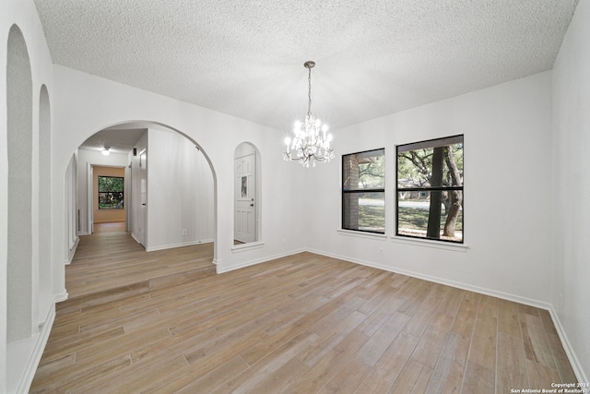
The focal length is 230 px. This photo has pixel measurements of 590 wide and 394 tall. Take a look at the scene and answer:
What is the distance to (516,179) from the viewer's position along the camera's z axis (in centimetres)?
273

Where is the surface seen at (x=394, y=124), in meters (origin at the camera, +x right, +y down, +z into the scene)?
(1.68, -1.23, 3.84)

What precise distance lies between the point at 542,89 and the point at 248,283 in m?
4.31

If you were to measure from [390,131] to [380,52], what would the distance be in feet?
6.11

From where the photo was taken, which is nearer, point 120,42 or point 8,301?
point 8,301

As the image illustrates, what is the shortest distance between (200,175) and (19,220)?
398 cm

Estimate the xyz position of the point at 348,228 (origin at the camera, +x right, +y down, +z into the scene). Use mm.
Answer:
(1068, 632, 4578)

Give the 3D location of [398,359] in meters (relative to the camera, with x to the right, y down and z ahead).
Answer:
(0.80, 1.26, 1.76)

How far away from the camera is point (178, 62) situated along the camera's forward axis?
95.9 inches

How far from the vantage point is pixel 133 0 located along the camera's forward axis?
168 centimetres

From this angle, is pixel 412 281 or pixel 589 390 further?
pixel 412 281

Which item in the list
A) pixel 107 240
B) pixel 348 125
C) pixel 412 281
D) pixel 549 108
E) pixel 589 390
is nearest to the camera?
pixel 589 390

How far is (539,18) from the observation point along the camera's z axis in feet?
5.95

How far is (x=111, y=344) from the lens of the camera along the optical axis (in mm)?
1913

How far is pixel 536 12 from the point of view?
175 cm

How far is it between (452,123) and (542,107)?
87cm

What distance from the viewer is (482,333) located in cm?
209

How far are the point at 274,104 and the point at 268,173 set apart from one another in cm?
143

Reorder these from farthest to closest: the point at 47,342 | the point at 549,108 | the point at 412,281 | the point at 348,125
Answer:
the point at 348,125, the point at 412,281, the point at 549,108, the point at 47,342

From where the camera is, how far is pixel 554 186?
2.42m

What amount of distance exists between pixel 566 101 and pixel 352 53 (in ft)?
6.38

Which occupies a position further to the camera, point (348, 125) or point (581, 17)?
point (348, 125)

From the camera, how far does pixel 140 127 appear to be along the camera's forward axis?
15.3 ft
